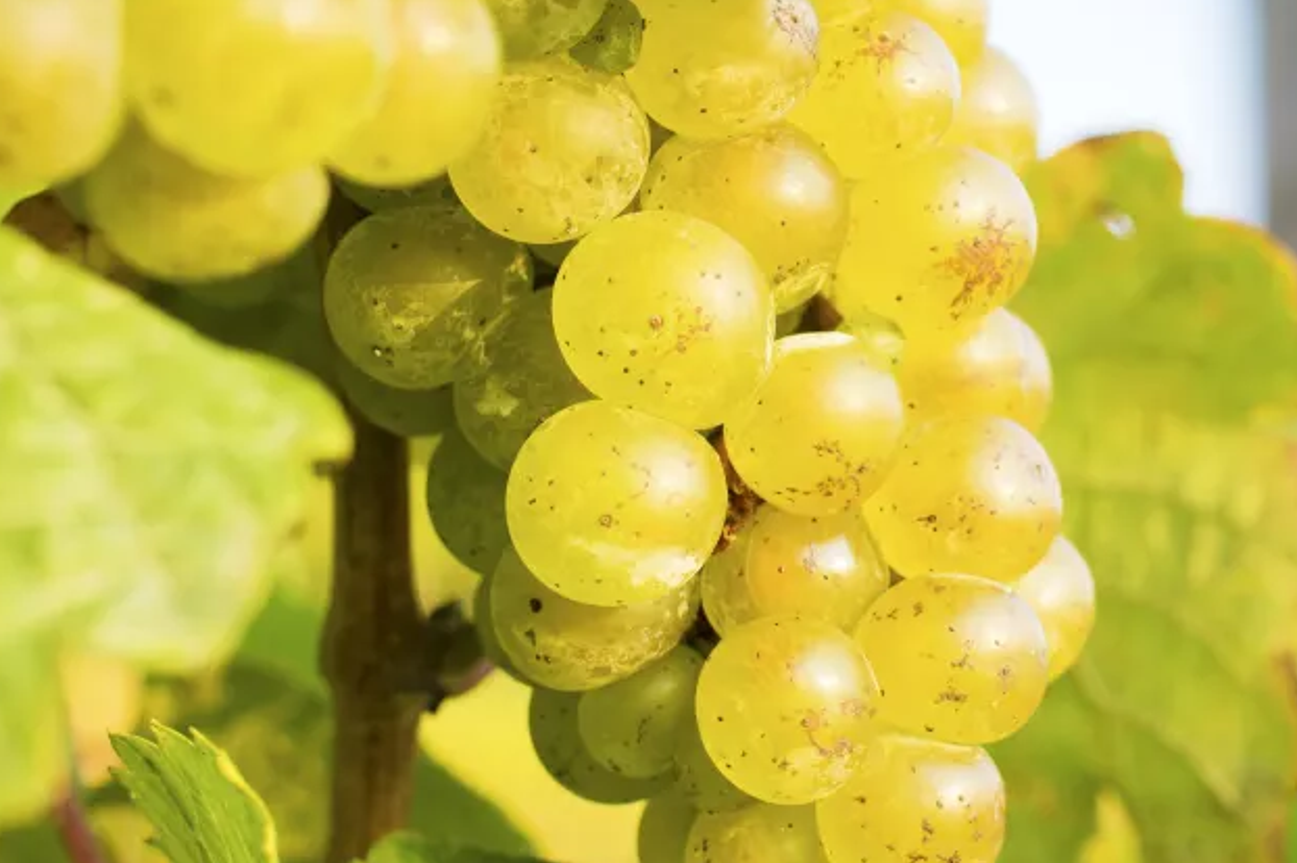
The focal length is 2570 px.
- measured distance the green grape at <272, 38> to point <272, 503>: 26 millimetres
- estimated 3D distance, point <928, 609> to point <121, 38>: 72 millimetres
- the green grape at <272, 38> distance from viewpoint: 145 millimetres
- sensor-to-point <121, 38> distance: 148 millimetres
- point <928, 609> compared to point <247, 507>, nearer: point <247, 507>
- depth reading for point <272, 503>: 146 millimetres
